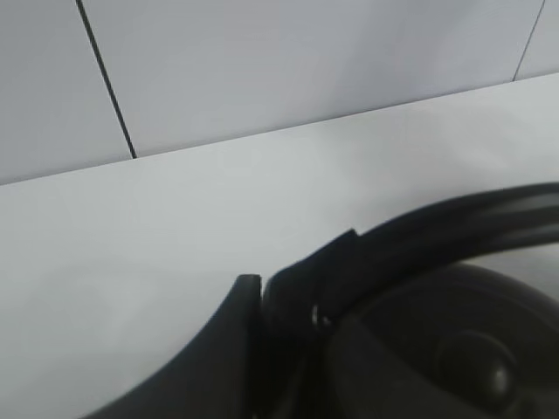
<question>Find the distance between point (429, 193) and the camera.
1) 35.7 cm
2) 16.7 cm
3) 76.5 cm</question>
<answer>1) 35.7 cm</answer>
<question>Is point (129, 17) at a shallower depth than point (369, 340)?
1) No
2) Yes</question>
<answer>1) No</answer>
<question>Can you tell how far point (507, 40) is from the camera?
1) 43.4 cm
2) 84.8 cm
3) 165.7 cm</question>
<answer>1) 43.4 cm</answer>
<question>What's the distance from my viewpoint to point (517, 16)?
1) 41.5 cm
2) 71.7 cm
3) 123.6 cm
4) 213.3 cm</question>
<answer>1) 41.5 cm</answer>
